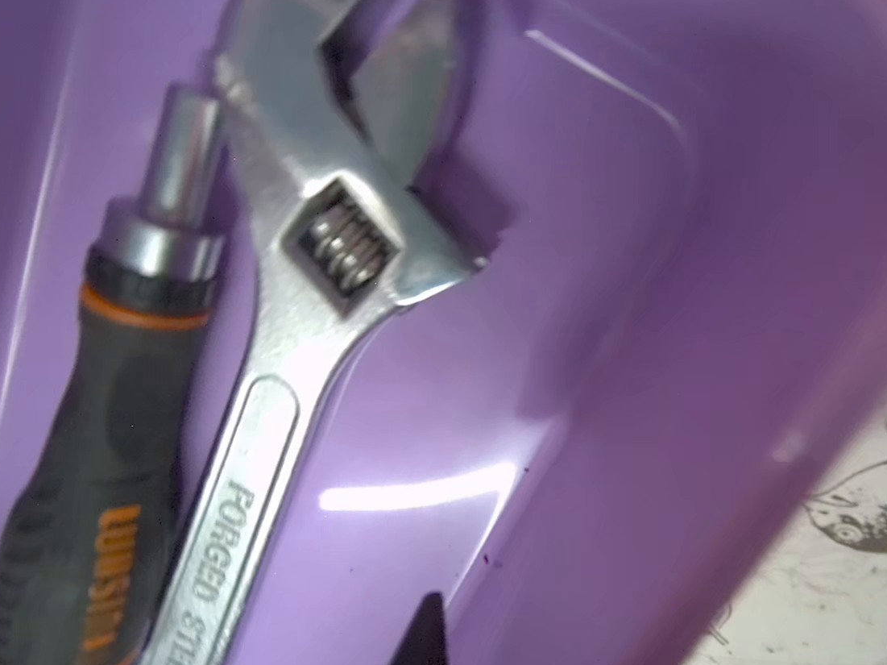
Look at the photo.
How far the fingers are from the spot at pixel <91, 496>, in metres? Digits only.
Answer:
0.092
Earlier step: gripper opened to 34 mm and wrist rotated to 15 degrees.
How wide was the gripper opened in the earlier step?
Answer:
34 mm
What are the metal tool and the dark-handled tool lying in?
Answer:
A purple tray
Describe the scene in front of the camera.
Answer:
A silver adjustable wrench and a tool with a dark grey and orange handle lie side by side in a glossy purple container. A bright light reflects off the container, and a pale surface with dark line drawings shows at the lower right. A dark pointed shape pokes in at the bottom edge.
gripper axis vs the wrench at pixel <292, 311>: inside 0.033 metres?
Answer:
no
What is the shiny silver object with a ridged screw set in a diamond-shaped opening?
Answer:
It is an adjustable wrench.
